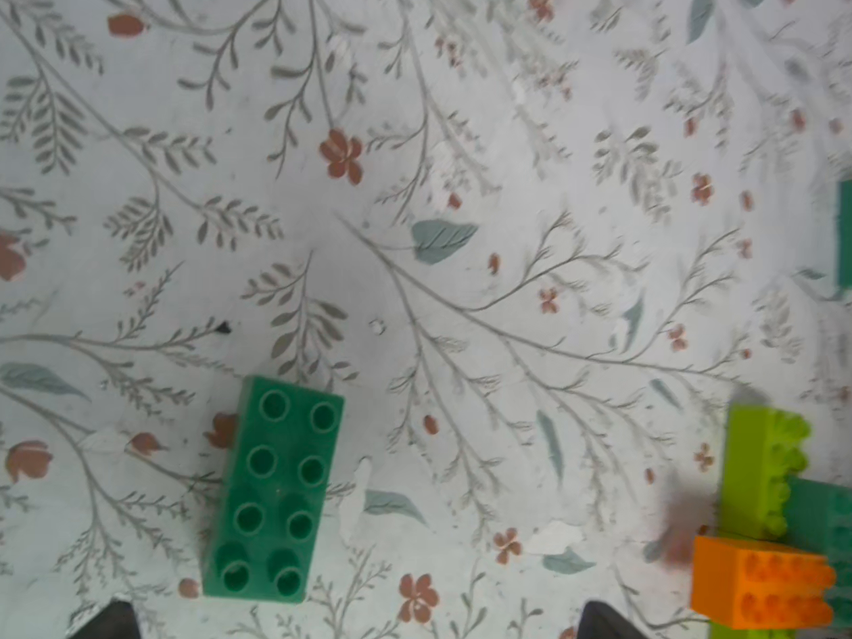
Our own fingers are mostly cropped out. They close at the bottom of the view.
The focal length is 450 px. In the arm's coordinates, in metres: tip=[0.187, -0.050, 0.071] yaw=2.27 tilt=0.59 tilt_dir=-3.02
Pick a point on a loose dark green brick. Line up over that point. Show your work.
Loose dark green brick: at (275, 490)
Going straight down, the gripper lands at: (311, 545)
Gap right in the image ≈ -0.011 m
Gap up in the image ≈ 0.017 m
Image right, in the arm's axes = (cos(yaw), sin(yaw)) = (cos(2.27), sin(2.27)) = (-0.644, 0.765)
Image up, in the arm's axes = (-sin(yaw), cos(yaw)) = (-0.765, -0.644)
Move = gap right × image right + gap up × image up = -0.011 × (-0.644, 0.765) + 0.017 × (-0.765, -0.644) = (-0.006, -0.019) m
Goal = tip + move = (0.187, -0.050) + (-0.006, -0.019) = (0.181, -0.069) m
Length of the move = √((-0.006)² + (-0.019)²) = 0.01992 m
Already lined up (within 0.02 m)? 0.01992 < 0.02, so yes
